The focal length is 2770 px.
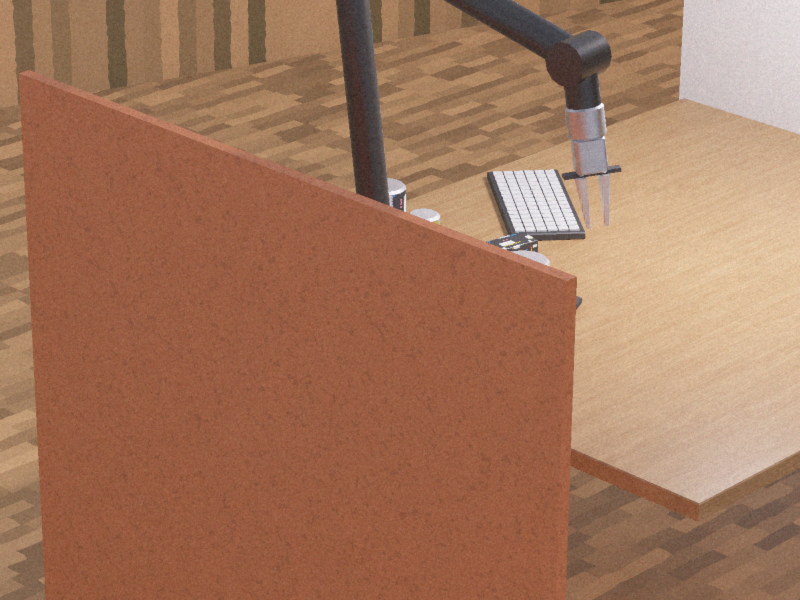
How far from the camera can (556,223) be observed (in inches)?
189.01

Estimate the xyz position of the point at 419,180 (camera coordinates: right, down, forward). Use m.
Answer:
(0.048, -0.294, 6.811)

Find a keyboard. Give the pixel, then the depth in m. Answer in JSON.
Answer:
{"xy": [535, 204], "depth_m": 4.877}

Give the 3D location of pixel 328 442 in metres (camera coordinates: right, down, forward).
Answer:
(-0.102, 0.203, 3.940)

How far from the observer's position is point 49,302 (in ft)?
14.219

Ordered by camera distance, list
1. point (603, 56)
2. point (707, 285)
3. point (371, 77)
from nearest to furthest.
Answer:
1. point (603, 56)
2. point (371, 77)
3. point (707, 285)

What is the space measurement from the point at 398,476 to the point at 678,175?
1.392m

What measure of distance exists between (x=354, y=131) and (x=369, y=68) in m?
0.103

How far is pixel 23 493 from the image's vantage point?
17.383ft

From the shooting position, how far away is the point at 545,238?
187.66 inches

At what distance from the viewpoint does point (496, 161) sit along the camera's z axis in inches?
272.98

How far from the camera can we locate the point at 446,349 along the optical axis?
3.705 meters

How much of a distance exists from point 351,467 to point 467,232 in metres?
0.968

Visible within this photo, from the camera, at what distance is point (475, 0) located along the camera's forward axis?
4066 mm

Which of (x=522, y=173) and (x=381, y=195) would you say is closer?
(x=381, y=195)

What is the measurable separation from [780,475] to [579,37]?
69.9 centimetres

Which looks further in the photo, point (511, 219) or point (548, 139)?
point (548, 139)

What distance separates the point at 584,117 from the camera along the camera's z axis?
4.009 metres
